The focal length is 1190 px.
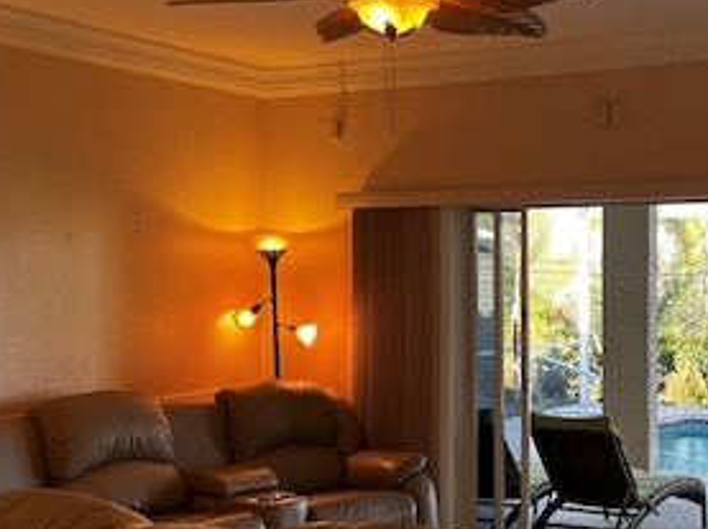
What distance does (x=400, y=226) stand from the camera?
6.62 metres

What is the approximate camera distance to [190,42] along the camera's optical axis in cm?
624

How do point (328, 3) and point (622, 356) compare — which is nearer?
point (328, 3)

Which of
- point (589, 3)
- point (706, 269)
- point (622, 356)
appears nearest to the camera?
point (589, 3)

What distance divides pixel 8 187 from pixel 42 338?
2.40 ft

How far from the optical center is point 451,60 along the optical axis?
20.8ft

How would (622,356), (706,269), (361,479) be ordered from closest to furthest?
(361,479), (622,356), (706,269)

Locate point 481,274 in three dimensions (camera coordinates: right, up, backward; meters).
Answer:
(0.72, -0.06, -6.59)

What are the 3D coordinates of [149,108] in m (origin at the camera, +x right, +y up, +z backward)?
(-1.07, 0.83, -6.48)

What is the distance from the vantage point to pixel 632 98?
5.81 meters

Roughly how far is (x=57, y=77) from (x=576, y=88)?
8.41 ft

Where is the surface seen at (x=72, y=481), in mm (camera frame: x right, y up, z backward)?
(-1220, -953, -5421)

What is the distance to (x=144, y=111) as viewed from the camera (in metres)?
6.45

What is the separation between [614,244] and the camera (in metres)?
9.25

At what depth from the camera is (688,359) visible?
12428mm

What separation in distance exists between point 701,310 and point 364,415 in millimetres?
6656

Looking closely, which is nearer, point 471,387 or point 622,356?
point 471,387

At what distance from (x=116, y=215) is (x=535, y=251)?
5.58 meters

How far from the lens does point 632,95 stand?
581 cm

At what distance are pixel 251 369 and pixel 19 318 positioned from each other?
1.70 metres

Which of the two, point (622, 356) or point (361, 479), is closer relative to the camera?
point (361, 479)

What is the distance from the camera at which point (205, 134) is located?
6.84 meters

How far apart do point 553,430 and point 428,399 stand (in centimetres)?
83
